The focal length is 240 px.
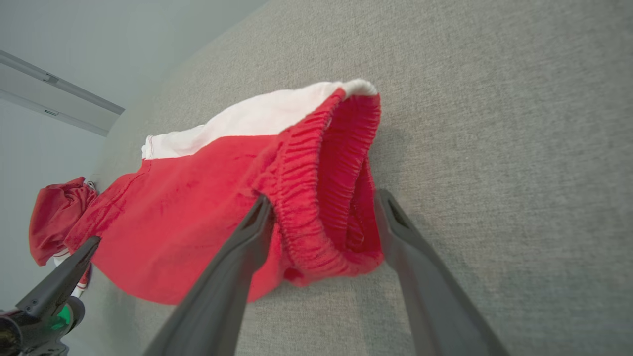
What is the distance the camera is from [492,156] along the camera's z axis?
0.369 ft

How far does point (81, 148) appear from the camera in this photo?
0.833 meters

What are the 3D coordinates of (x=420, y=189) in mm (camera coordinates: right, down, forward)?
(53, 6, 125)

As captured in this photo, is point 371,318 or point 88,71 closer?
point 371,318

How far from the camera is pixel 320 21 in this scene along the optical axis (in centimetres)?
21.2

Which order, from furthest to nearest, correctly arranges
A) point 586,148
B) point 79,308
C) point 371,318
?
point 79,308, point 371,318, point 586,148

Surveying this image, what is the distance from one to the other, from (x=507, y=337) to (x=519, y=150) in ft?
0.260

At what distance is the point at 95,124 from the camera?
0.871m

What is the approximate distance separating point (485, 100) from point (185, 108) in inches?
12.59

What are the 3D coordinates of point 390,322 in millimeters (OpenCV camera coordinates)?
(36, 71, 119)

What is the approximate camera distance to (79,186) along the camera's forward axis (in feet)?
1.375

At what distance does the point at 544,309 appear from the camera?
9.1 centimetres

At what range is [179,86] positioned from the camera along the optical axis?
13.97 inches

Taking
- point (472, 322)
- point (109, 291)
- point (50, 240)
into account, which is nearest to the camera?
point (472, 322)

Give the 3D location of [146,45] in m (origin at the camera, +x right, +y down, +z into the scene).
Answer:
(-0.487, -0.376, 0.679)

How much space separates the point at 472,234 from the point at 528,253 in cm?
2.1

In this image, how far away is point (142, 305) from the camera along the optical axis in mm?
249

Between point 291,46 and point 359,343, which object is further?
point 291,46

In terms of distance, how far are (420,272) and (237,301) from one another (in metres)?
0.052

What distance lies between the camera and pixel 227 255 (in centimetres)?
7.3

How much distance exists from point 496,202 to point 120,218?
30.9cm

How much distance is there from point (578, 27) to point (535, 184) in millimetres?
80

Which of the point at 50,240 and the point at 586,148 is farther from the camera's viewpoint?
the point at 50,240
